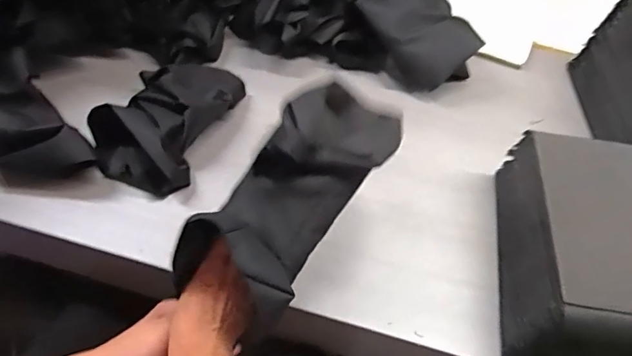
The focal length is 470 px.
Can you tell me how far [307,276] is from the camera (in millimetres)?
574

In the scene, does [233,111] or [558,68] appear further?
[558,68]

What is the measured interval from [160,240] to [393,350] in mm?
313

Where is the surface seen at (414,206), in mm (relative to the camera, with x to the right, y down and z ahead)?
(134, 38, 642)

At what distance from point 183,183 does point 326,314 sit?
0.26 m

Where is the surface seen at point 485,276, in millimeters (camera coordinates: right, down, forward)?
(211, 123, 586)

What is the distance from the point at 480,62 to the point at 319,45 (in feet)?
0.90

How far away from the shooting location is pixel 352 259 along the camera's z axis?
59.0 cm

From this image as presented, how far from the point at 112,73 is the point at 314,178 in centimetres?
49.1

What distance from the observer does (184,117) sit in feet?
2.09

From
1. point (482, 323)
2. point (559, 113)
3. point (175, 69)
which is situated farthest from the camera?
point (559, 113)

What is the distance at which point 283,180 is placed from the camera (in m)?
0.45

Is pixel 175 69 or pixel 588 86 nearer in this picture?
pixel 175 69

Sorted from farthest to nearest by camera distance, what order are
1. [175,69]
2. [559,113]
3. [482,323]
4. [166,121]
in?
[559,113] > [175,69] > [166,121] > [482,323]

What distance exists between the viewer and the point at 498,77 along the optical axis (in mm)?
792

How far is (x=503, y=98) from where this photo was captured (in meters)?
0.77

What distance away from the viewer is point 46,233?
0.59 metres

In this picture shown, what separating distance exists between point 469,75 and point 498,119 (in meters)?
0.10

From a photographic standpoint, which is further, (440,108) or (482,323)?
(440,108)

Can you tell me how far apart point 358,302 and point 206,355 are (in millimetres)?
197

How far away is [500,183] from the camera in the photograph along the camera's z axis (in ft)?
2.10

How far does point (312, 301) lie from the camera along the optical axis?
548 mm

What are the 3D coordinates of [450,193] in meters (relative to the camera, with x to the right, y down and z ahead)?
(0.186, 0.022, 0.656)
